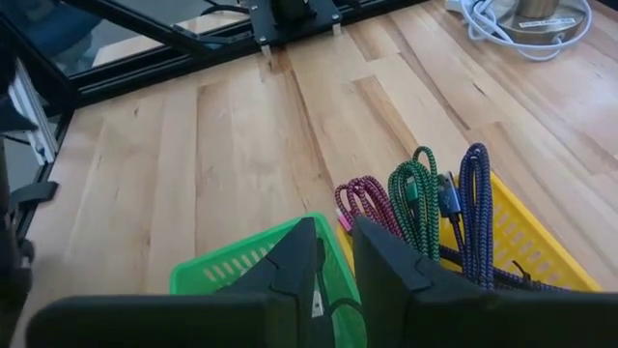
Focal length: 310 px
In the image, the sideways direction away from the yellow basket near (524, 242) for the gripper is left.
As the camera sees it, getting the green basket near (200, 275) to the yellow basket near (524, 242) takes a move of 207 mm right, 30 mm up and 32 mm back.
